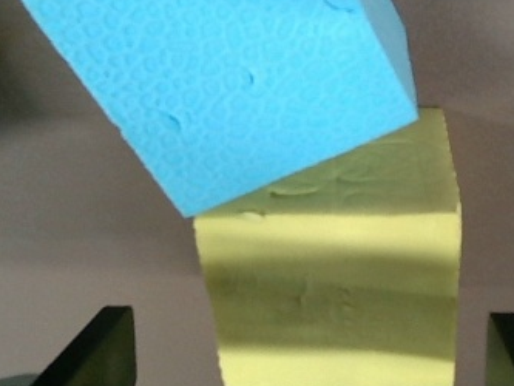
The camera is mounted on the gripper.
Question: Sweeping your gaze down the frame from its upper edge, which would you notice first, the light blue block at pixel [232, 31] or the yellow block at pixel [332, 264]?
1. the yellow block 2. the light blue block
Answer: 2. the light blue block

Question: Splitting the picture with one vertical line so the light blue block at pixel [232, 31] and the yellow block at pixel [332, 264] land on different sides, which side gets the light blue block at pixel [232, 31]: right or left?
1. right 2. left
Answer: 2. left

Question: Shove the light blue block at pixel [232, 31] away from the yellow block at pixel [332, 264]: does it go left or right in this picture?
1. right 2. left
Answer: 2. left

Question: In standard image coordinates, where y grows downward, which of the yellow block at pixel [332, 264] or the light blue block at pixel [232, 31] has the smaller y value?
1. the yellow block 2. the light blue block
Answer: 2. the light blue block

